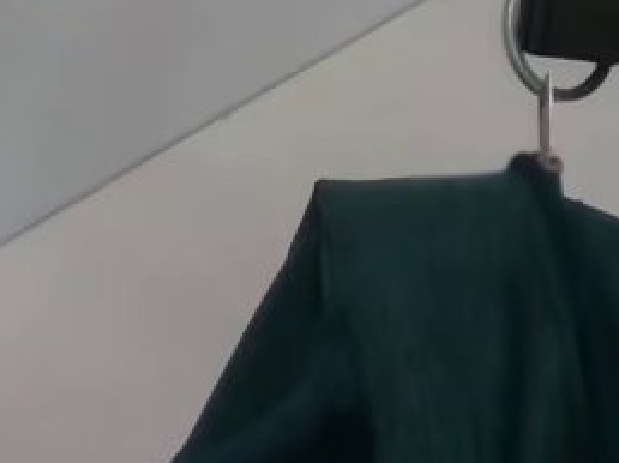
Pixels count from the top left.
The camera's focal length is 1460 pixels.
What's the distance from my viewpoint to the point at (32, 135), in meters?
0.519 meters
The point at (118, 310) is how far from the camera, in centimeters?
51.9 centimeters
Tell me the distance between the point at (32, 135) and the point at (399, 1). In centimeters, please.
23.8 centimeters
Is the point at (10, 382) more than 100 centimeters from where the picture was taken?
no
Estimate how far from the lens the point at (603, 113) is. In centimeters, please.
65.8 centimeters
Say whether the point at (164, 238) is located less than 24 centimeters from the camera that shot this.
no
